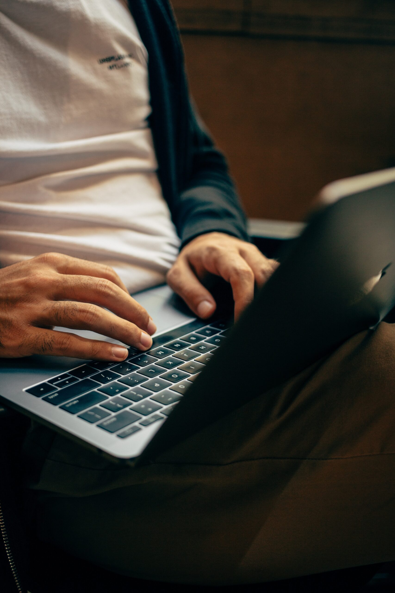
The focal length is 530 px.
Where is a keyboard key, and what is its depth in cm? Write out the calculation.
Pixel: (71, 391)
Opposite edges: (45, 401), (96, 382)
Size in pixels = sqrt((96 - 45)^2 + (401 - 382)^2) = 54 px
Real size: about 4.0 cm
Distance from the camera = focal length * real size / size in pixels = 530 * 4.0 / 54 = 39.3 cm
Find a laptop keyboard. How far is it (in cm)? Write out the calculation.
Pixel: (135, 380)
Opposite edges: (61, 409), (224, 338)
Size in pixels = sqrt((224 - 61)^2 + (409 - 338)^2) = 178 px
Real size: about 13.6 cm
Distance from the camera = focal length * real size / size in pixels = 530 * 13.6 / 178 = 40.5 cm
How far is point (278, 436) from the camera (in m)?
0.398
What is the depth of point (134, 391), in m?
0.390
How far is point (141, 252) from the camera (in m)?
0.592
